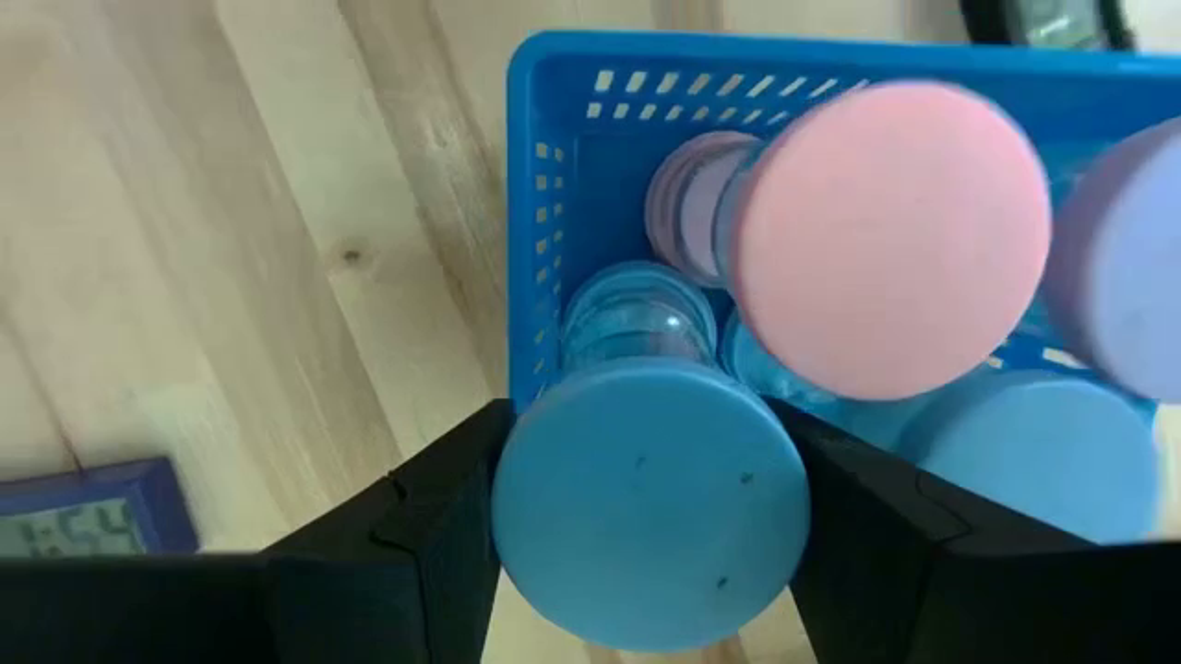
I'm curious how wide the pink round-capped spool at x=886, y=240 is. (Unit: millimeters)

About 44mm

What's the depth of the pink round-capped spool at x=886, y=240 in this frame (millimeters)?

About 81mm

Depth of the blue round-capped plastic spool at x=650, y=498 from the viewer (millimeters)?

About 80mm

